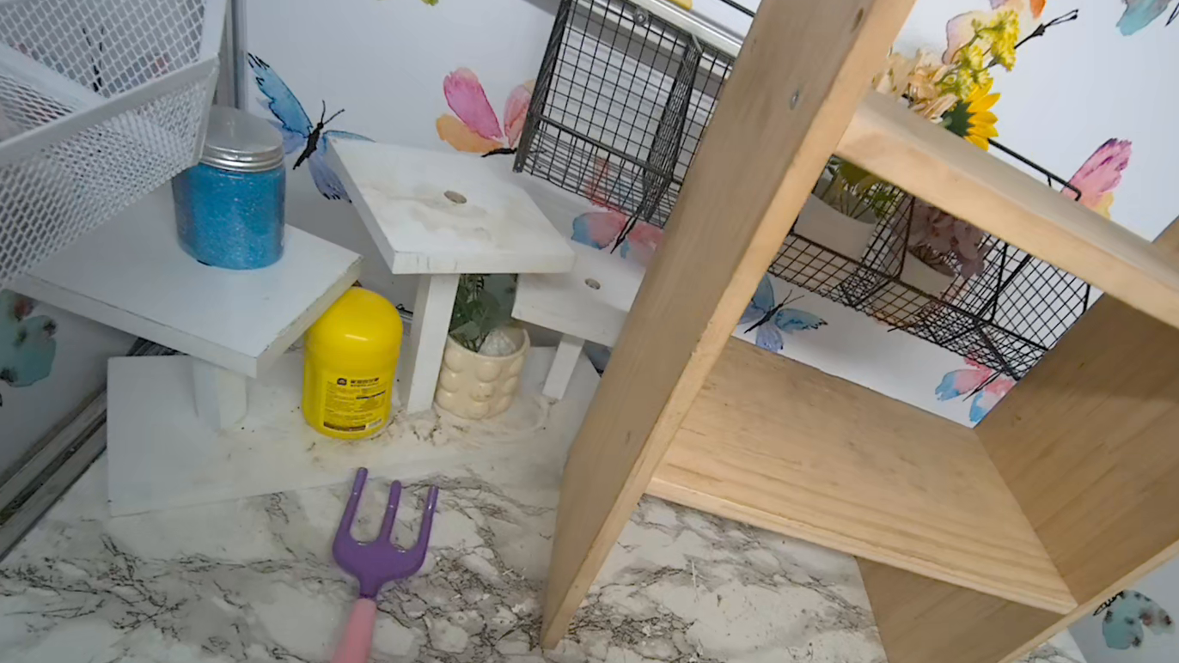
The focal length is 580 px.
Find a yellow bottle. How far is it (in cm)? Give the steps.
Pixel: (351, 347)
Opposite edges: (338, 438), (361, 288)
Apparent span = √((361 − 338)² + (438 − 288)²) = 152 px
Physical span ≈ 12.8 cm
Distance = focal length × physical span ÷ apparent span = 580 × 12.8 ÷ 152 = 48.8 cm
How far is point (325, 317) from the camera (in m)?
0.458
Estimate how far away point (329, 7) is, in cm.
53.9
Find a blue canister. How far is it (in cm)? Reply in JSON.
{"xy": [230, 190], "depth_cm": 37.8}
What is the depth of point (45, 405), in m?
0.462
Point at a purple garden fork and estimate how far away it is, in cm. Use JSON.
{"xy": [374, 562], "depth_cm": 46.9}
